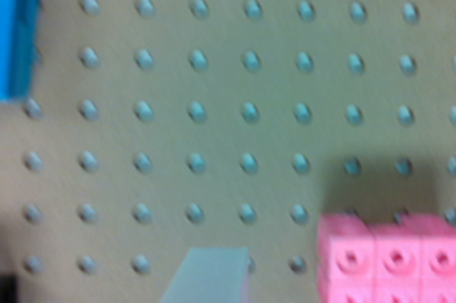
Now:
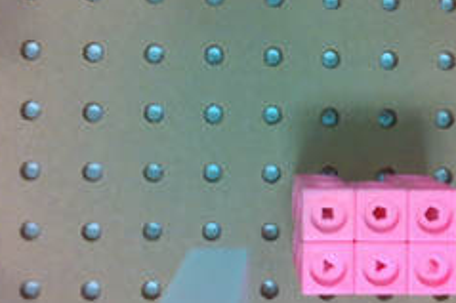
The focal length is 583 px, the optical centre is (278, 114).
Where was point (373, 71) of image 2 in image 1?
[391, 125]
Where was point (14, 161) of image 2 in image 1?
[73, 206]
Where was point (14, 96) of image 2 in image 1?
[73, 150]
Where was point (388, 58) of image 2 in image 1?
[405, 113]
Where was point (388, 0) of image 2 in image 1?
[406, 63]
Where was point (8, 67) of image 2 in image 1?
[69, 125]
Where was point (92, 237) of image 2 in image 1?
[141, 269]
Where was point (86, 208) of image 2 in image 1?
[139, 247]
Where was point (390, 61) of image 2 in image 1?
[407, 117]
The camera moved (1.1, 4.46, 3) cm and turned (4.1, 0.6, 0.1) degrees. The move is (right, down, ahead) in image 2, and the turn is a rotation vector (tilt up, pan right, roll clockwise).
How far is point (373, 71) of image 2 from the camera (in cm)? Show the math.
In image 1: (391, 125)
Lens distortion: small
With the camera's turn undone = (391, 125) rotated by (-4.1, -0.6, -0.1) degrees = (385, 167)
Disparity in y = 167 - 71 = 96 px
Pixels from centre = 167 - 114 = 53 px
Depth = (focal length × move down - pixels from centre × move ahead) / disparity = (583 × 4.46 - 53 × 3) / 96 = (2600.18 - 159) / 96 = 2441.18 / 96 = 25.4 cm
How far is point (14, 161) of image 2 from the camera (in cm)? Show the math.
In image 1: (73, 206)
Lens distortion: small
With the camera's turn undone = (73, 206) rotated by (-4.1, -0.6, -0.1) degrees = (63, 250)
Disparity in y = 250 - 161 = 89 px
Pixels from centre = 250 - 114 = 136 px
Depth = (focal length × move down - pixels from centre × move ahead) / disparity = (583 × 4.46 - 136 × 3) / 89 = (2600.18 - 408) / 89 = 2192.18 / 89 = 24.6 cm
